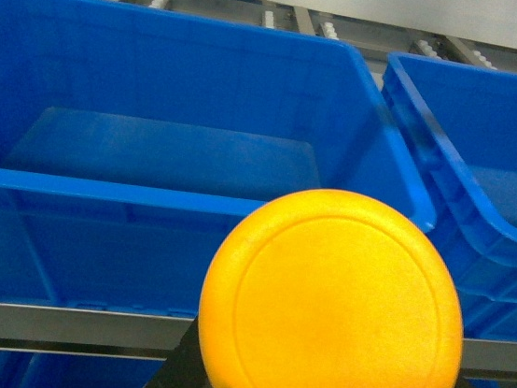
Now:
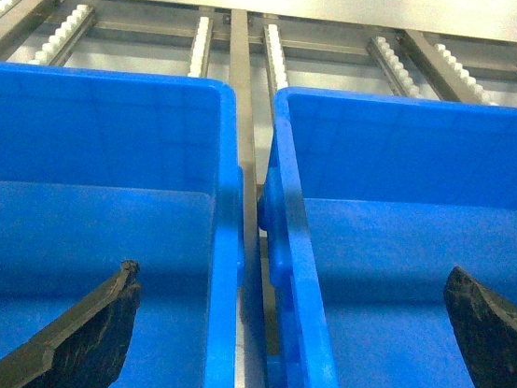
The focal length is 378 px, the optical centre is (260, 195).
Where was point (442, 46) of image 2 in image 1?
[478, 52]
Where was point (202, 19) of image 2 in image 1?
[267, 12]
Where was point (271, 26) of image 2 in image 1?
[327, 24]
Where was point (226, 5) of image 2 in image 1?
[287, 1]
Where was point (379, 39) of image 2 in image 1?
[422, 42]
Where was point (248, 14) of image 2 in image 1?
[308, 11]
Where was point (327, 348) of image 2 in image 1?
[483, 197]
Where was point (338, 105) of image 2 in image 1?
[433, 69]
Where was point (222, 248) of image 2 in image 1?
[388, 141]
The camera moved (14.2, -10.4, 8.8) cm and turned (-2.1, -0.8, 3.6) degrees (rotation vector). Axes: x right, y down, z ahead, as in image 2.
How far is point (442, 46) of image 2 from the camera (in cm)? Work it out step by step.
Same point in image 1: (478, 52)
Lens distortion: small
With the camera's turn undone = (478, 52) rotated by (2.1, 0.8, -3.6) degrees = (478, 21)
Parallax in x = 478 - 442 = 36 px
Pixels from centre = 478 - 260 = 218 px
Depth = (focal length * move right - pixels from centre * move ahead) / parallax = (378 * 14.2 - 218 * 8.8) / 36 = (5367.6 - 1918.4) / 36 = 3449.2 / 36 = 95.8 cm
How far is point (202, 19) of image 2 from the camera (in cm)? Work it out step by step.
Same point in image 1: (267, 12)
Lens distortion: small
With the camera's turn undone = (267, 12) rotated by (2.1, 0.8, -3.6) degrees = (260, -6)
Parallax in x = 260 - 202 = 58 px
Pixels from centre = 260 - 260 = 0 px
Depth = (focal length * move right - pixels from centre * move ahead) / parallax = (378 * 14.2 - 0 * 8.8) / 58 = (5367.6 - 0) / 58 = 5367.6 / 58 = 92.5 cm
